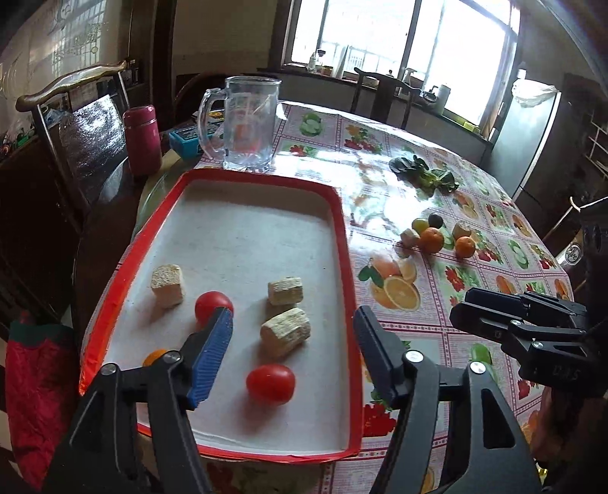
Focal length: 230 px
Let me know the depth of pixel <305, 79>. approximately 129 cm
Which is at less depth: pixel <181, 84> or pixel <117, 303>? pixel <117, 303>
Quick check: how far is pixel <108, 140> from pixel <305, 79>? approximately 134 cm
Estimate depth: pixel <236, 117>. approximately 29 cm
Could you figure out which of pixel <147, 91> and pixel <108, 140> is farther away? pixel <147, 91>
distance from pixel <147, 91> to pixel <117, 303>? approximately 156 cm
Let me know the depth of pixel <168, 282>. approximately 17 cm
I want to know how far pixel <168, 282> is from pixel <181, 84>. approximately 192 cm
